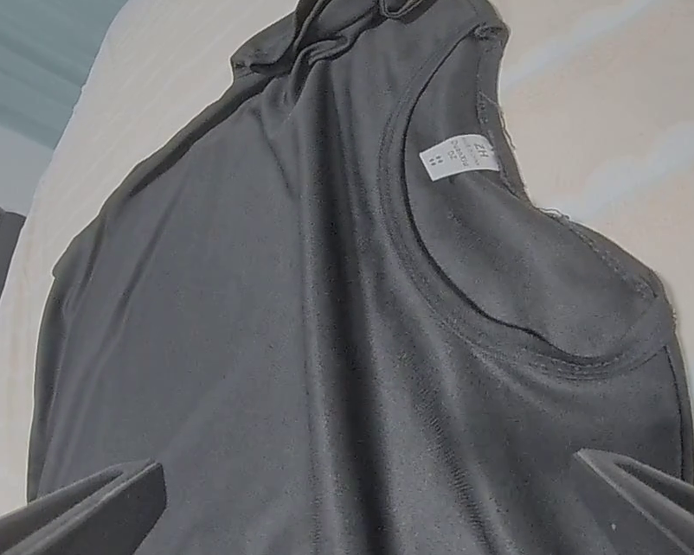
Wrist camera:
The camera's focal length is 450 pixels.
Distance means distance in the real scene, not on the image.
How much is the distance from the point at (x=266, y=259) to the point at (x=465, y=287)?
That's roughly 13.0 cm.

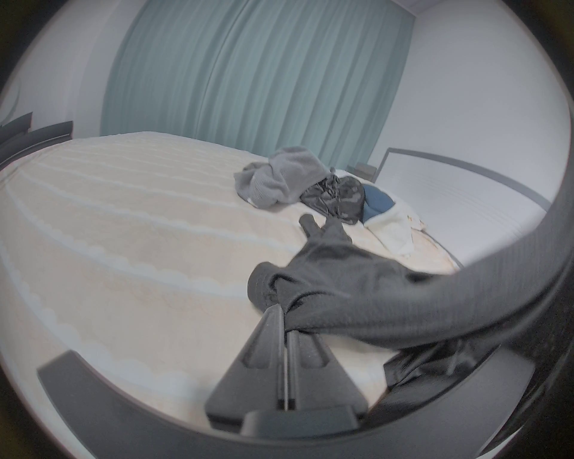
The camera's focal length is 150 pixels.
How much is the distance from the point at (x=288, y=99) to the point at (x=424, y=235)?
That's roughly 142.5 cm.

